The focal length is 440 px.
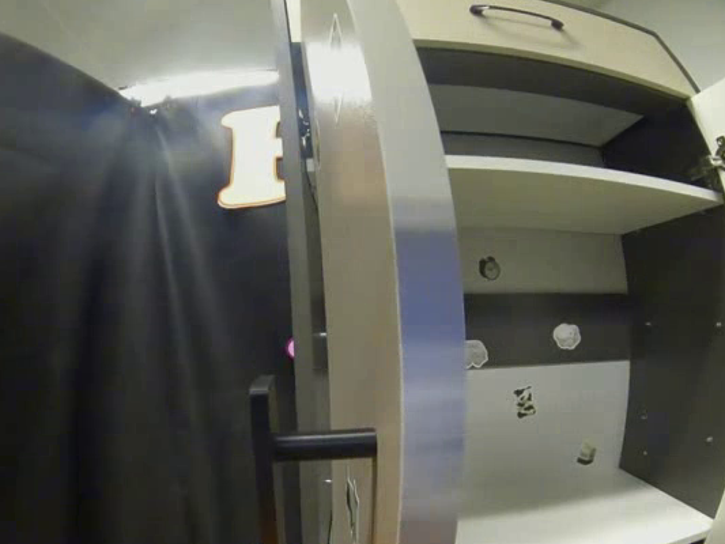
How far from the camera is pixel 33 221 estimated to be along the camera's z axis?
2.016 ft

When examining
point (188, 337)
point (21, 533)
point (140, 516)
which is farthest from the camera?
point (188, 337)

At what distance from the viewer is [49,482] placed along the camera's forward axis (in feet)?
1.636

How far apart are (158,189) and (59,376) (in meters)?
0.503

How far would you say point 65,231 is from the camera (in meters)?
0.682

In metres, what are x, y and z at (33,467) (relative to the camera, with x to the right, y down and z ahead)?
(-0.526, 0.336, 0.483)

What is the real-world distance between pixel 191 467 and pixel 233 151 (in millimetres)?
759

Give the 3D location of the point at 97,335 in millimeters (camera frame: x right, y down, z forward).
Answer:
(-490, 116, 692)

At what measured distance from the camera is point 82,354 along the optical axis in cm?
65.2

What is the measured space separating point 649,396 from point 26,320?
931mm

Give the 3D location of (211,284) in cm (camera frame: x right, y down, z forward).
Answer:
(-30.0, 2.3, 83.6)

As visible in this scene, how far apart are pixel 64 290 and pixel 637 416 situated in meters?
0.937

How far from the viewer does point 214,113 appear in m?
0.905

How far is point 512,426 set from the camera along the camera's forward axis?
0.510 meters

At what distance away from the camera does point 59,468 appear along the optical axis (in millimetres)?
529

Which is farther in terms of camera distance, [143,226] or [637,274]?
[143,226]

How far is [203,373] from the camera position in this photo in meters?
0.803

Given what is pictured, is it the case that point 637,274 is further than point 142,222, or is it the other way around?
point 142,222

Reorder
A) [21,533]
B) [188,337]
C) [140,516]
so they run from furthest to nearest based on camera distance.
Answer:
1. [188,337]
2. [140,516]
3. [21,533]

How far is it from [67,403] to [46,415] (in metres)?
0.051

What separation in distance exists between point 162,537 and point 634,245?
959 mm

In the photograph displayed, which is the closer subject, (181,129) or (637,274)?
(637,274)

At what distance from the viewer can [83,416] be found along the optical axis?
24.15 inches
